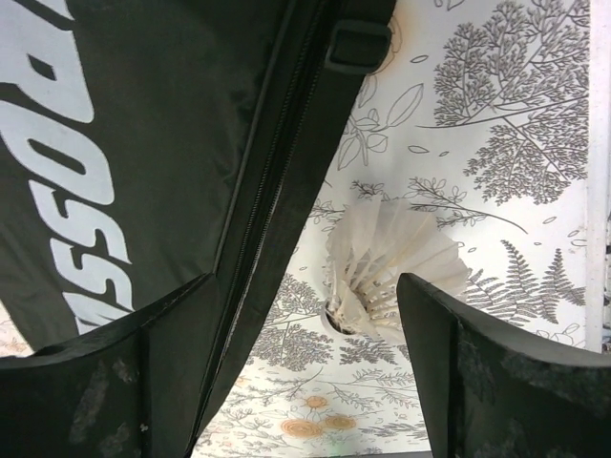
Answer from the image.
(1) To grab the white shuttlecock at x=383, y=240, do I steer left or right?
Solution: right
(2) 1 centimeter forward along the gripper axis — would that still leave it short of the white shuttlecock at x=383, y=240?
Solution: yes
